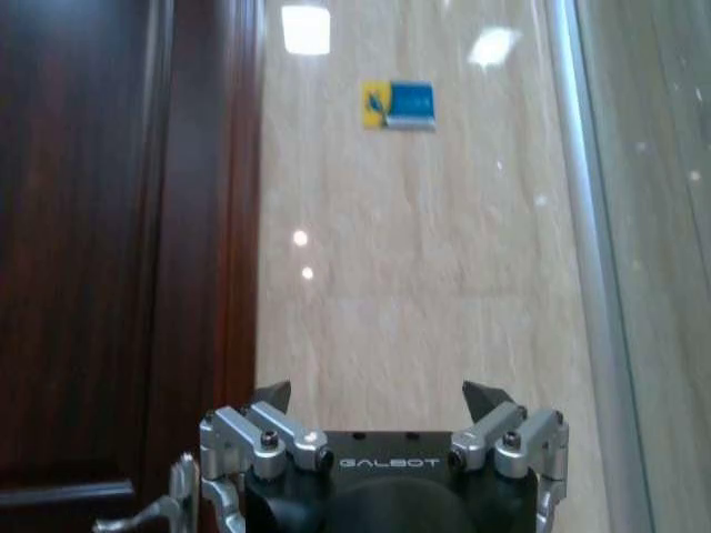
Which lies at the greater depth: the spot at pixel (162, 106) or the spot at pixel (107, 503)?
=> spot at pixel (162, 106)
Can you measure the spot at pixel (23, 126) to the spot at pixel (162, 106) in millimeters? Number only.
=> 207
Looking at this photo, would you say the spot at pixel (603, 393) is nearer to the camera than the spot at pixel (578, 56)? Return a boolean.
=> True
How far off is the spot at pixel (107, 503) from the spot at pixel (603, 393) in millimeters? Number only.
=> 772
